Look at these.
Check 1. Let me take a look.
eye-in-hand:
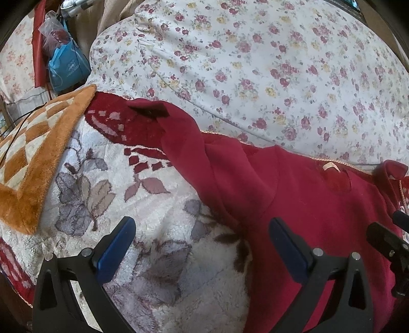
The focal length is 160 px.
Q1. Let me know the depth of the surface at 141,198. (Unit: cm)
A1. ~22.3 cm.

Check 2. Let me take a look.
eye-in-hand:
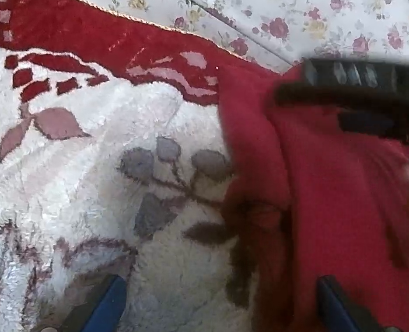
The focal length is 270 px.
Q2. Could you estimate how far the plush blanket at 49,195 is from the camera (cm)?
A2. ~14.3 cm.

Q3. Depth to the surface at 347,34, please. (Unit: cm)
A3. ~28.0 cm.

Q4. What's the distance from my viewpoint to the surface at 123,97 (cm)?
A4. ~19.9 cm.

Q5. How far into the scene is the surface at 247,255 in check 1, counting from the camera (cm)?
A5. ~15.0 cm.

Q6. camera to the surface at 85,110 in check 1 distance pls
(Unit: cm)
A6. ~25.9 cm.

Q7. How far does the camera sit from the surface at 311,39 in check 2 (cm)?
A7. ~29.0 cm.

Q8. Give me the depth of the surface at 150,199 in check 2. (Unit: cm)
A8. ~15.0 cm.

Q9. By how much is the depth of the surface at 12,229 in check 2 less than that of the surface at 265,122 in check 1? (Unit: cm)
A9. 20.0 cm.

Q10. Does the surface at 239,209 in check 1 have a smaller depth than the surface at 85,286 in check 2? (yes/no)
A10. No.

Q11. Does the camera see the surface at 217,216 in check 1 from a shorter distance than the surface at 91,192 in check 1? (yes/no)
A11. Yes.

